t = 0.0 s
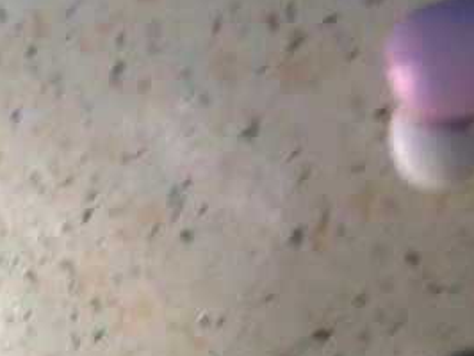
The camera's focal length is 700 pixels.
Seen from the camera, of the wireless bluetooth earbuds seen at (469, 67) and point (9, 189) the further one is point (9, 189).
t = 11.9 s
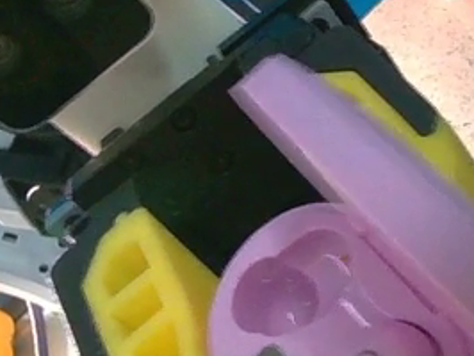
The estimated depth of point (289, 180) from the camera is 170 mm.
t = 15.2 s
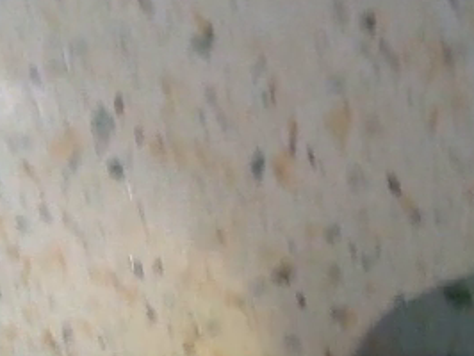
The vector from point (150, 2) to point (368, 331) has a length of 51 mm.
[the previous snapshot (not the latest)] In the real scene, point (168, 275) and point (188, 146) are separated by 39 mm, point to point.
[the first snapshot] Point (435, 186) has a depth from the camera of 91 mm.
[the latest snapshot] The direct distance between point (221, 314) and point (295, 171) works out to 23 mm.
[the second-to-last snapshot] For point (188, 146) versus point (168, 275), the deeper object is point (188, 146).
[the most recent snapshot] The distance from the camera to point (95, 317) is 103 mm.
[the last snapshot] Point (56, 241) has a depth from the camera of 101 mm.
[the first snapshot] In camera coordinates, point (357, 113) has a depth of 94 mm.
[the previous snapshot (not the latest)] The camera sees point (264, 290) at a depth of 130 mm.
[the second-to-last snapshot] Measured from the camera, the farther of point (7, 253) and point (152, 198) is point (7, 253).
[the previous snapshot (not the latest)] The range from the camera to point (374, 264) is 110 mm.
